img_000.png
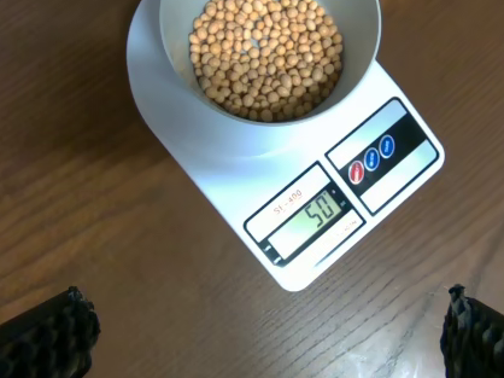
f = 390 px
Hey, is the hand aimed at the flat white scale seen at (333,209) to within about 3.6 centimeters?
no

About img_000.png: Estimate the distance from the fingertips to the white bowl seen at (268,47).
18.7 centimeters

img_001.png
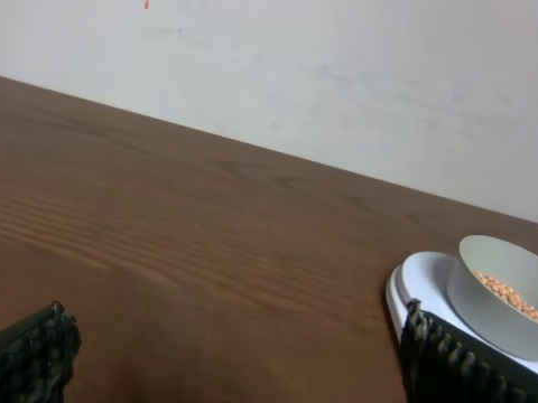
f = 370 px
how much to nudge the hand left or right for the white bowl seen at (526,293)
right: 27.3 centimeters

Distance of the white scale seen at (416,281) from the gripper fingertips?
29.4 centimeters

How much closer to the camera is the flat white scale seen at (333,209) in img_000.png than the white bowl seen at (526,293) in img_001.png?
7.9 centimeters

